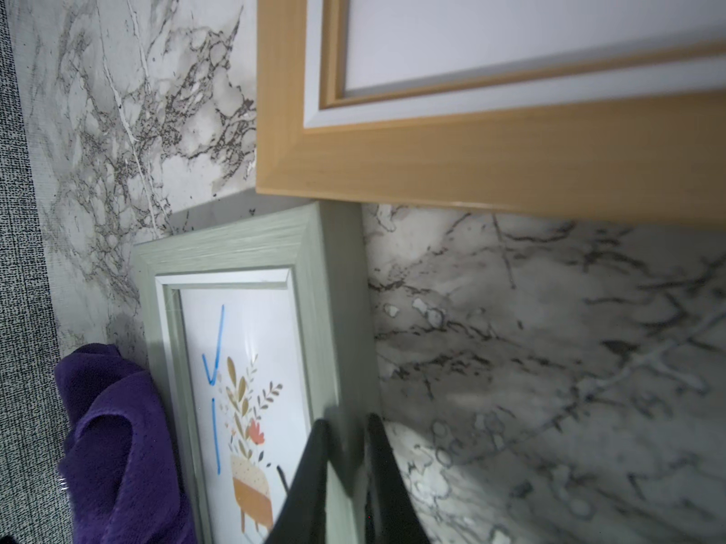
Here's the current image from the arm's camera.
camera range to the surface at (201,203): 0.138 metres
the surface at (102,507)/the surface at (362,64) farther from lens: the surface at (102,507)
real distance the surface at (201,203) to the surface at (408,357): 0.113 metres
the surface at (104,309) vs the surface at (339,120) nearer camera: the surface at (339,120)
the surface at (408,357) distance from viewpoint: 0.091 metres
